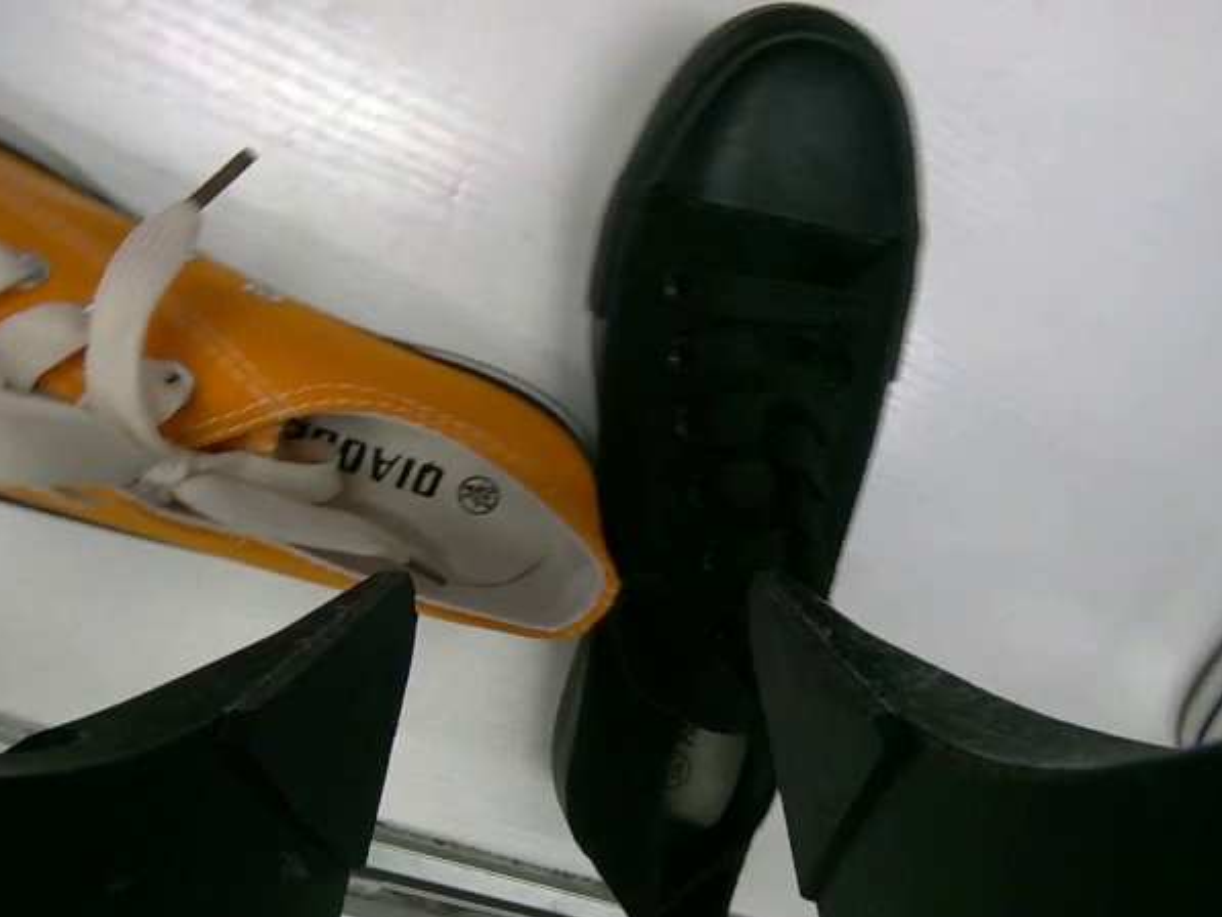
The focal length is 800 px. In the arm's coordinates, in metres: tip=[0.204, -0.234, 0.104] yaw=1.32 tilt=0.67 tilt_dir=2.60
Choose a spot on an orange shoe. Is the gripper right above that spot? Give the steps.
Orange shoe: pixel (140, 394)
Going straight down, the gripper lands at: (549, 532)
Error right in the image ≈ -0.076 m
Error up in the image ≈ 0.037 m
Image right, in the arm's axes = (cos(yaw), sin(yaw)) = (cos(1.32), sin(1.32)) = (0.248, 0.969)
Image up, in the arm's axes = (-sin(yaw), cos(yaw)) = (-0.969, 0.248)
Move = error right · image right + error up · image up = -0.076 · (0.248, 0.969) + 0.037 · (-0.969, 0.248) = (-0.055, -0.064) m
Target = tip + move = (0.204, -0.234) + (-0.055, -0.064) = (0.149, -0.298) m
Length of the move = √((-0.055)² + (-0.064)²) = 0.084 m
Lined up (within 0.02 m)? 0.084 ≥ 0.02, so no
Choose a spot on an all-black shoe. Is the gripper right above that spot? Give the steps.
All-black shoe: pixel (754, 277)
Going straight down, the gripper lands at: (549, 532)
Error right in the image ≈ 0.049 m
Error up in the image ≈ 0.057 m
Image right, in the arm's axes = (cos(yaw), sin(yaw)) = (cos(1.32), sin(1.32)) = (0.248, 0.969)
Image up, in the arm's axes = (-sin(yaw), cos(yaw)) = (-0.969, 0.248)
Move = error right · image right + error up · image up = 0.049 · (0.248, 0.969) + 0.057 · (-0.969, 0.248) = (-0.043, 0.062) m
Target = tip + move = (0.204, -0.234) + (-0.043, 0.062) = (0.161, -0.172) m
Length of the move = √((-0.043)² + 0.062²) = 0.075 m
Lined up (within 0.02 m)? 0.075 ≥ 0.02, so no
